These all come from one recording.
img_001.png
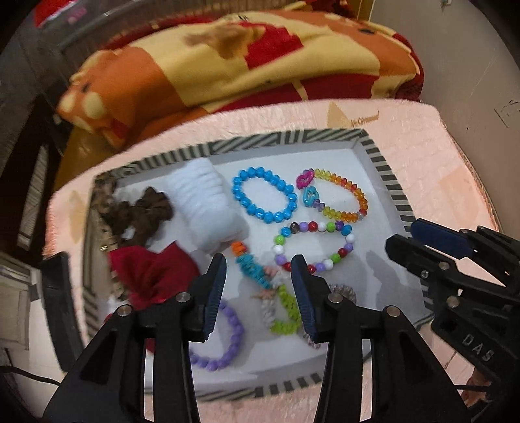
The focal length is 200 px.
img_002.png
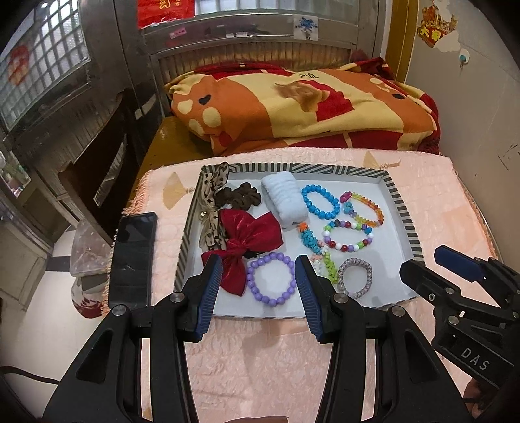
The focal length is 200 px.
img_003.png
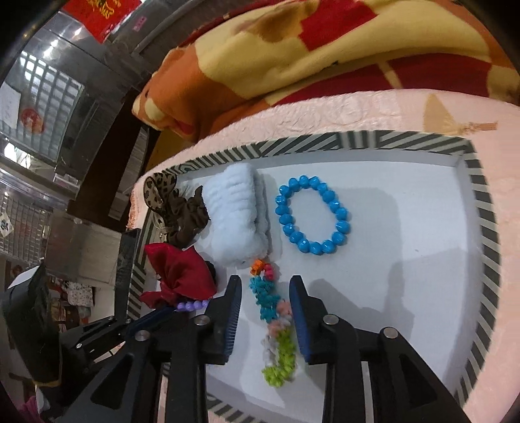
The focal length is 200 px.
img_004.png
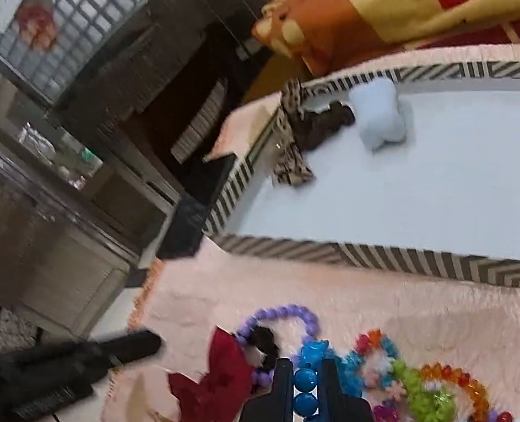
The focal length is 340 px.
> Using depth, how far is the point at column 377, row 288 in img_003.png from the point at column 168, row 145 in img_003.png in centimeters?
41.4
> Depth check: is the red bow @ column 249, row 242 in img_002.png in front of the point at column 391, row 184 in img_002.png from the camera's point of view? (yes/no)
Yes.
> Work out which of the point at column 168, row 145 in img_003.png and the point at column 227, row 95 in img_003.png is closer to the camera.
point at column 227, row 95 in img_003.png
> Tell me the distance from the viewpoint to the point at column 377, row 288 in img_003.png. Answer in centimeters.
11.7
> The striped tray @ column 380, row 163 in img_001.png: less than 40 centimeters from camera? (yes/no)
Yes.
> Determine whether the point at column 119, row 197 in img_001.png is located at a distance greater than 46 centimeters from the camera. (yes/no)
No.
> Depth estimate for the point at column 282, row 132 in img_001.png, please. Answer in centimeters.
19.3
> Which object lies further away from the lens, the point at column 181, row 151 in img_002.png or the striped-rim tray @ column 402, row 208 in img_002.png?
point at column 181, row 151 in img_002.png
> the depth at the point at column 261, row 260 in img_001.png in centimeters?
17.6
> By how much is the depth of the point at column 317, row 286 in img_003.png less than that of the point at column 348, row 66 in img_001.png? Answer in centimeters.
6.2
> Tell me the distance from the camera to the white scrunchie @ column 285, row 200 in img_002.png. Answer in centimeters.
26.8
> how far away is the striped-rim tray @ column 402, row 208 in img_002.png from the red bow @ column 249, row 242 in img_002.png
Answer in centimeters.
24.9
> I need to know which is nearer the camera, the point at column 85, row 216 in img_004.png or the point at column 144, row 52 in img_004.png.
point at column 144, row 52 in img_004.png
